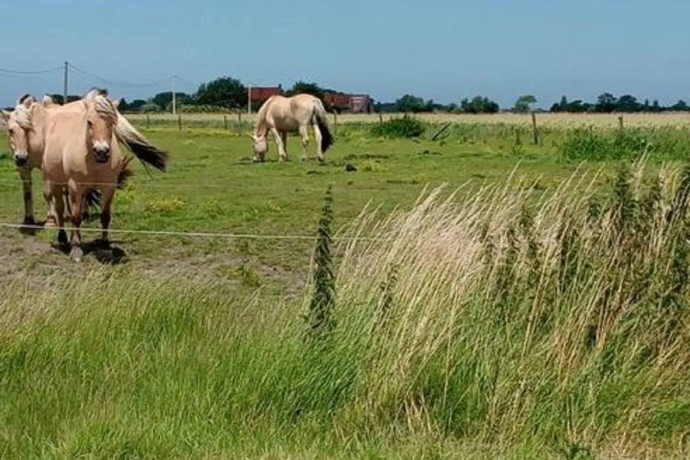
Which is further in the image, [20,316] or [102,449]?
[20,316]

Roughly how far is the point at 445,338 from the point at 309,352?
723 millimetres

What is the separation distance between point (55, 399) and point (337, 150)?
953 inches

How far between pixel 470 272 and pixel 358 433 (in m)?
1.24

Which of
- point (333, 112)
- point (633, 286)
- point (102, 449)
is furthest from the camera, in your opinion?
point (333, 112)

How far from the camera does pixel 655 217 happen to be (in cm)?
537

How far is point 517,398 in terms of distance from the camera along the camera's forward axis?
462cm

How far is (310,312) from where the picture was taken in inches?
205

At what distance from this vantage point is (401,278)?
5.35 metres

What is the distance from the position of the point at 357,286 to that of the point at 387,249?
0.36m

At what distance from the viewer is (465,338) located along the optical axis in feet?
16.4

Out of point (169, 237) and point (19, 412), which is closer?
point (19, 412)

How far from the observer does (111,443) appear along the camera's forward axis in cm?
418

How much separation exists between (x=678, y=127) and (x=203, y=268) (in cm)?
2736

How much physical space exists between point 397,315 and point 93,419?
1.69 m

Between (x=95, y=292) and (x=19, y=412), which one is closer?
(x=19, y=412)

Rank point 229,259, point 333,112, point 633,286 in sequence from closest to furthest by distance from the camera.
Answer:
point 633,286
point 229,259
point 333,112

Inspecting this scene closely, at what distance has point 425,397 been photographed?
15.7 ft

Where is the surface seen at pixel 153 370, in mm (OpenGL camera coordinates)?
(-1018, -746, -4977)

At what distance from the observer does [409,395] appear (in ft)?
15.6

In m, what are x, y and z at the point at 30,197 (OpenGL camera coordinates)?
(-4.02, 0.42, -11.98)

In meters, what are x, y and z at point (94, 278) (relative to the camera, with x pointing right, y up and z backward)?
(-1.68, -0.33, -6.27)

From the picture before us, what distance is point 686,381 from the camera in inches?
191
